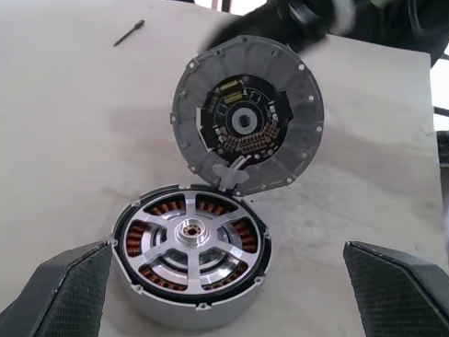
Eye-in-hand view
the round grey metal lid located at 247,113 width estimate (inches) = 3.3
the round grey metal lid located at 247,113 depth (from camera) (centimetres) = 21.1
